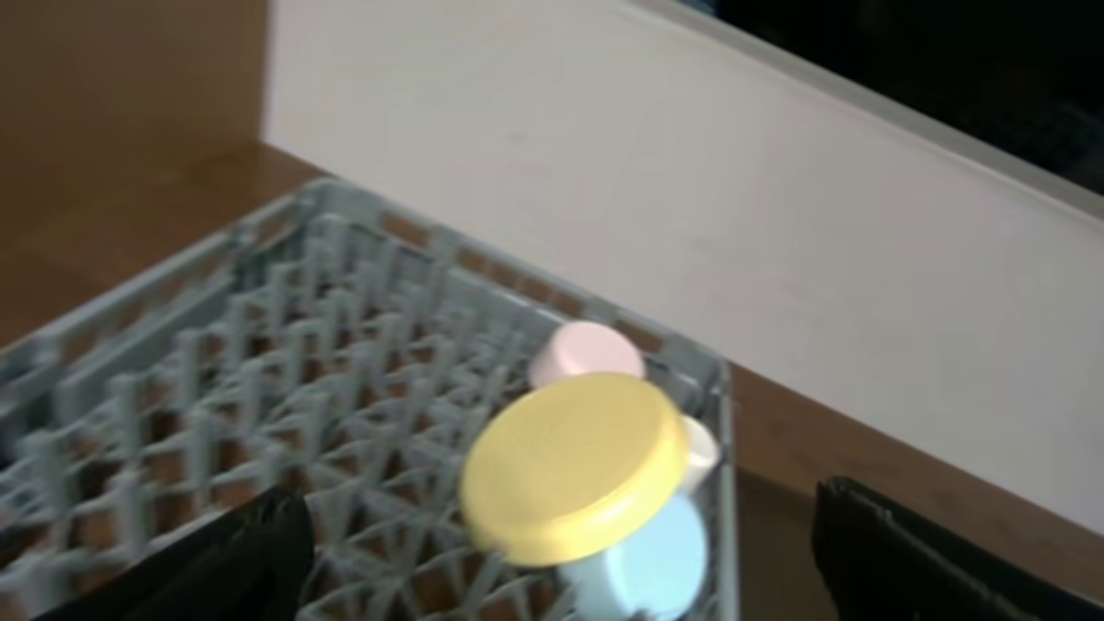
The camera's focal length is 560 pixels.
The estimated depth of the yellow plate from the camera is 0.40 m.
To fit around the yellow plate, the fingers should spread 0.17 m.
